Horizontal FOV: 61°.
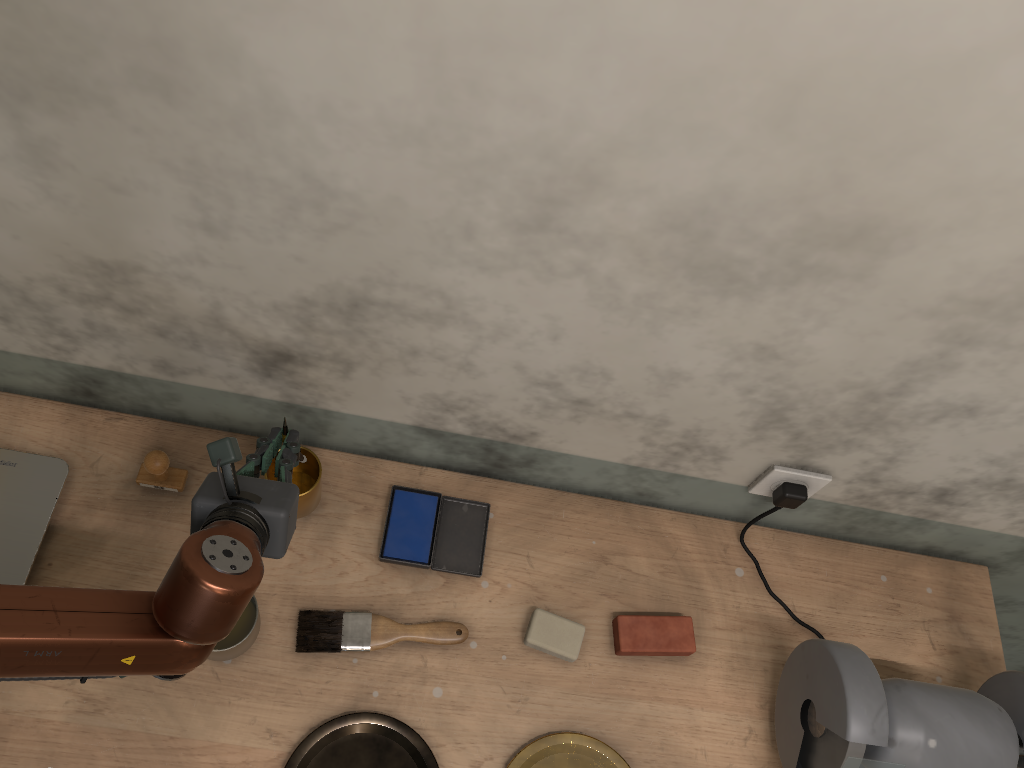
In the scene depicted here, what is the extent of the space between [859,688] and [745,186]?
2.059 feet

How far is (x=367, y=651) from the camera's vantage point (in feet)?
3.68

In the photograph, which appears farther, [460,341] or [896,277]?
[460,341]

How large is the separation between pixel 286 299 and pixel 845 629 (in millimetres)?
930

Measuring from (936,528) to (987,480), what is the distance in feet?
0.56

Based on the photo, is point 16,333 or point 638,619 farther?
point 638,619

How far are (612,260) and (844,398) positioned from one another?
1.184 ft

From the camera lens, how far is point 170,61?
2.226 feet

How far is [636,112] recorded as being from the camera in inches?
26.56

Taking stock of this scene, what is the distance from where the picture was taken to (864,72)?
0.62 metres

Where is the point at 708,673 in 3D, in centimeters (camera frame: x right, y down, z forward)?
(27.4, 40.3, 120.9)

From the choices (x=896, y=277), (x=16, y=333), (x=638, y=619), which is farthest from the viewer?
(x=638, y=619)

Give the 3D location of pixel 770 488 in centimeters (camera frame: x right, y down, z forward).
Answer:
(35.8, 14.5, 120.2)

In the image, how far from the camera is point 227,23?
64.2 centimetres

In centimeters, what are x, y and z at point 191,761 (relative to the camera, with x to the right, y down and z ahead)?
(-38.1, 44.9, 103.3)

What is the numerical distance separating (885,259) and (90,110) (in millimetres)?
708

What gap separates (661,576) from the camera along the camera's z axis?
4.152ft

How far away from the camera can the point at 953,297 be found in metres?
0.83

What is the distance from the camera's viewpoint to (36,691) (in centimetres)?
103.7

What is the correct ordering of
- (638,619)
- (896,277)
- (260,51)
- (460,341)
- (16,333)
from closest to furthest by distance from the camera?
(260,51) < (896,277) < (460,341) < (16,333) < (638,619)

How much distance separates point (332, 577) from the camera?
3.843ft

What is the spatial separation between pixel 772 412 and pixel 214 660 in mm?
755

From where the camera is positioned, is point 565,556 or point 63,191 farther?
point 565,556
